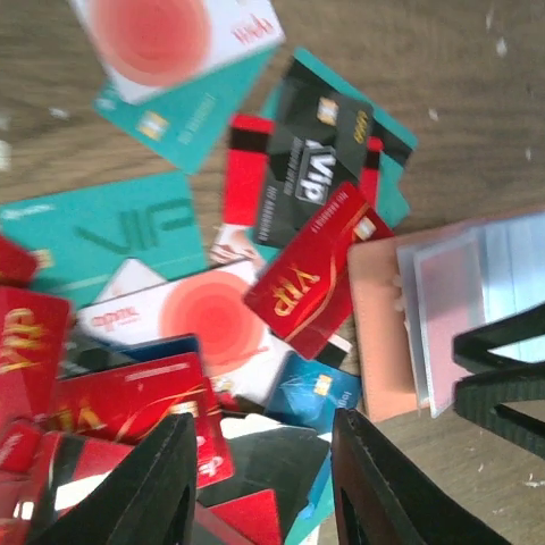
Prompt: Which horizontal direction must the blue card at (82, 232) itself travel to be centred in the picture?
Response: right

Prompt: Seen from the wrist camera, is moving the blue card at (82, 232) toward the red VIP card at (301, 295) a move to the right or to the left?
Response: right

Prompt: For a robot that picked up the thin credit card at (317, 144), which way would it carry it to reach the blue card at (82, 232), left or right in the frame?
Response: left

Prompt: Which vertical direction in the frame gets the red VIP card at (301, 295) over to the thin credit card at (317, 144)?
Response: up

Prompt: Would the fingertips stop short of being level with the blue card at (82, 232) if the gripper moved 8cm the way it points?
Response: Yes.

